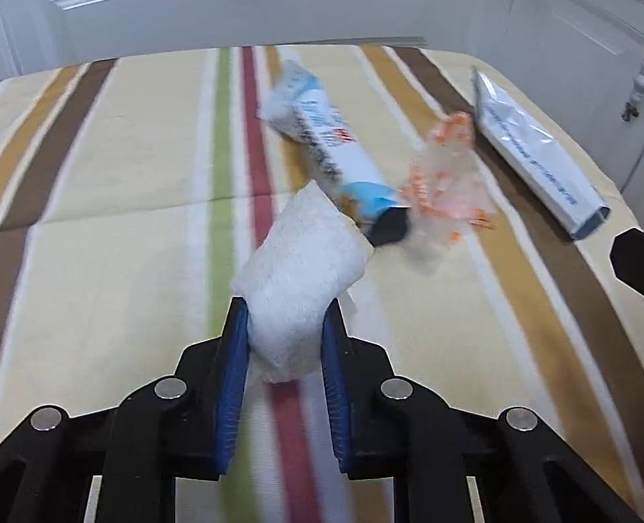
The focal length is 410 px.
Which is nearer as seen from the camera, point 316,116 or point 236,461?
point 236,461

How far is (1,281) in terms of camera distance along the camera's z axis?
15.4 centimetres

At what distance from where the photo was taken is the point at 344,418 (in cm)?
7.6

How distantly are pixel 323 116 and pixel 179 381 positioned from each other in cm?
16.1

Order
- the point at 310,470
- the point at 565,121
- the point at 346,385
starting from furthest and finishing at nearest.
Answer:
the point at 565,121 > the point at 310,470 > the point at 346,385

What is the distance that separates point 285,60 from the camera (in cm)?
30.8

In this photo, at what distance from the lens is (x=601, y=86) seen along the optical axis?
0.44 meters

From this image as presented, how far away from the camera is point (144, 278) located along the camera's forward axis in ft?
0.54

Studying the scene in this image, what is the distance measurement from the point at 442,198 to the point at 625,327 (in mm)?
118

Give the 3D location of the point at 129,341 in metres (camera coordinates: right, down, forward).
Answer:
(-0.074, 0.033, 0.146)

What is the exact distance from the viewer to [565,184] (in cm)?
19.5

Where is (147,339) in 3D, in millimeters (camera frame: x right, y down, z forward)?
(-67, 32, 148)

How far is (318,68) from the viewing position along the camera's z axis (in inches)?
11.83

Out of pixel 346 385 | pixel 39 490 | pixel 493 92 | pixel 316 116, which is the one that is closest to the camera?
pixel 39 490

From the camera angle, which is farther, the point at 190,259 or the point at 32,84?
the point at 32,84

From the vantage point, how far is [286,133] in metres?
0.23

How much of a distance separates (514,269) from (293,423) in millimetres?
122

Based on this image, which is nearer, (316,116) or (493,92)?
(316,116)

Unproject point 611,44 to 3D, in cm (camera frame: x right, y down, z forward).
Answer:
(40.7, -27.4, 39.9)

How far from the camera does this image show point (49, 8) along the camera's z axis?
387 mm

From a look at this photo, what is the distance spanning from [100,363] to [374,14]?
2.067 feet

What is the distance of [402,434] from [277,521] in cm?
7.0

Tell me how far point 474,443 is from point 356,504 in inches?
2.57
